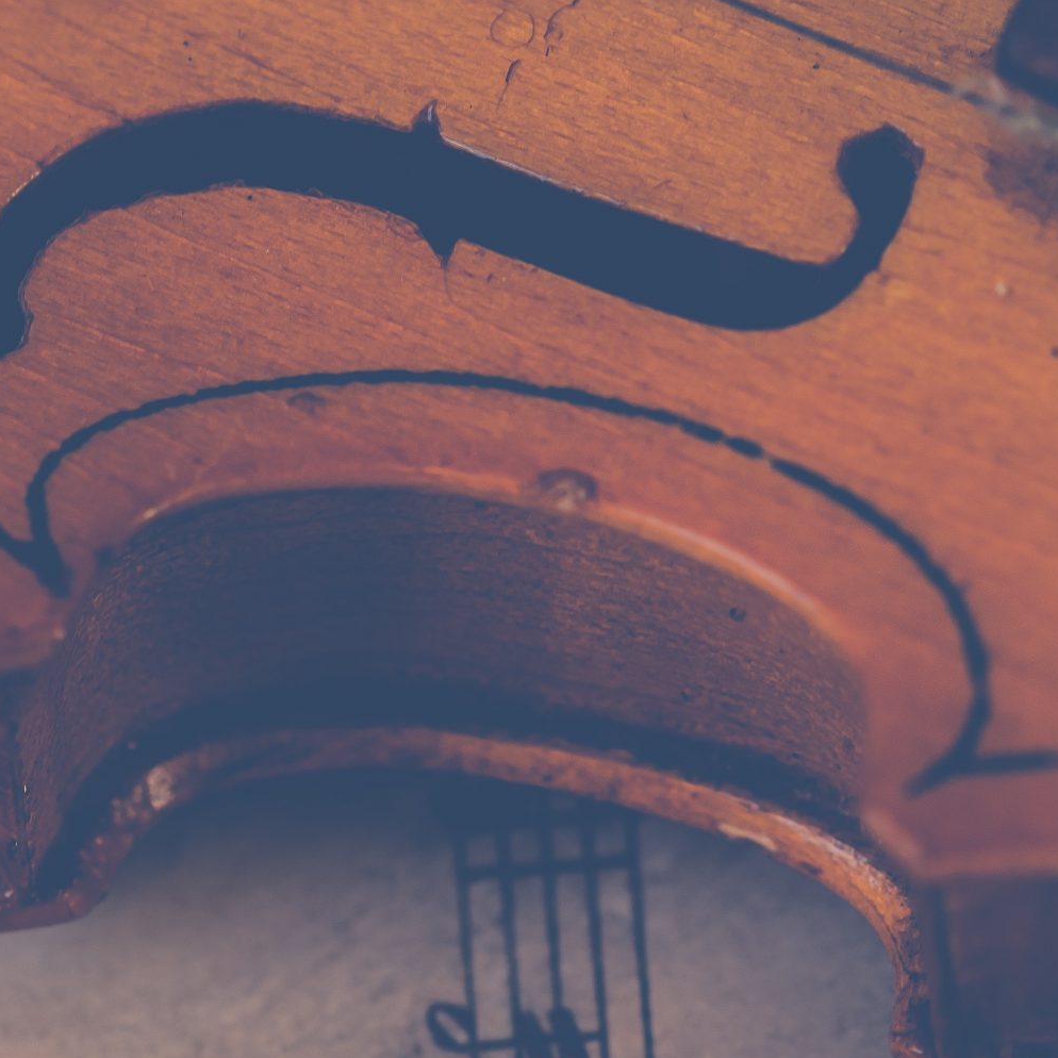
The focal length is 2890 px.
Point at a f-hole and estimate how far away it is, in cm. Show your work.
Location: (429, 208)
Endpoints: (12, 200), (903, 225)
Size in the image = √((903 − 12)² + (225 − 200)²) = 891 px
Real size ≈ 6.4 cm
Depth = focal length × real size / size in the image = 2890 × 6.4 / 891 = 20.8 cm
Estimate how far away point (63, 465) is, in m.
0.201
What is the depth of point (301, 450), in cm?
20.2
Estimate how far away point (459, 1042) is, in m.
0.244
